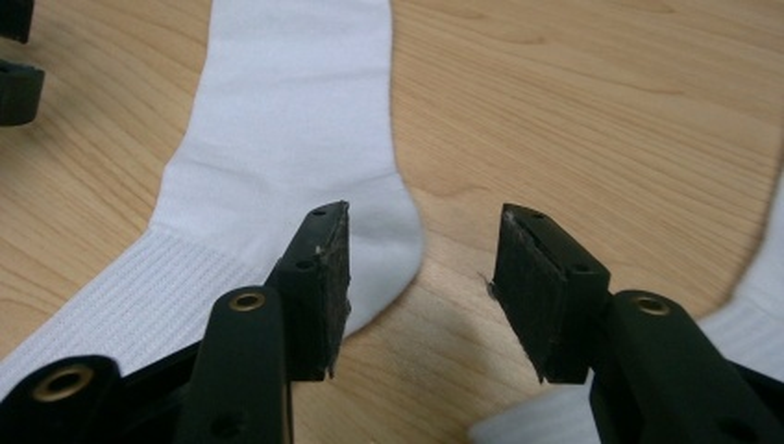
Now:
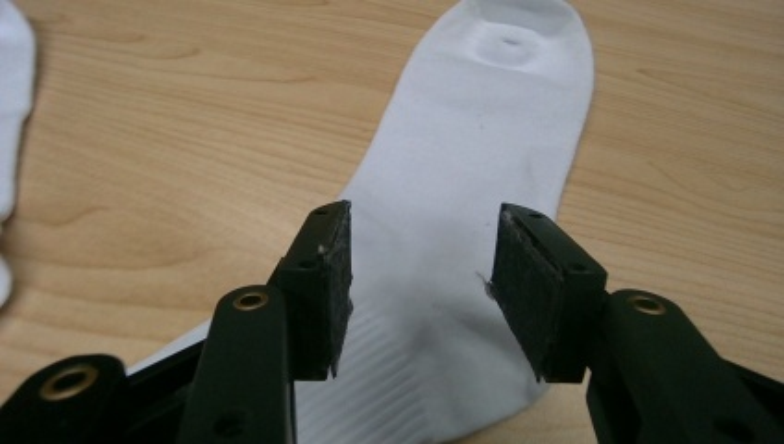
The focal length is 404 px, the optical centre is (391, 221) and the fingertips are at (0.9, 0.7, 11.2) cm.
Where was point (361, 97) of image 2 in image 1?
[744, 124]
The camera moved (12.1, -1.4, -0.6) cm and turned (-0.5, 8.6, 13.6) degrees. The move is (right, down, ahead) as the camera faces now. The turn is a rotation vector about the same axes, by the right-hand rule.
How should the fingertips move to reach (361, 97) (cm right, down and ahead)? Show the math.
Match in image 1: (744, 124)
Lens distortion: small
Without the rotation = (744, 124) rotated by (0.5, -8.6, -13.6) degrees = (622, 65)
Disparity in x = 622 - 361 = 261 px
Pixels from centre = 622 - 391 = 231 px
Depth = (focal length × move right - pixels from centre × move ahead) / disparity = (404 × 12.1 - 231 × (-0.6)) / 261 = (4888.4 - (-138.6)) / 261 = 5027 / 261 = 19.3 cm
Right of the camera = (x - centre x) × depth / focal length = (361 - 391) × 19.3 / 404 = -1.4 cm
Down from the camera = (y - centre y) × depth / focal length = (97 - 221) × 19.3 / 404 = -5.9 cm
From the fingertips = (right, down, depth) - fingertips = (-1.4, -5.9, 19.3) - (0.9, 0.7, 11.2) = (-2.3, -6.6, 8.1) cm
Would closing now pinch that exact spot? no
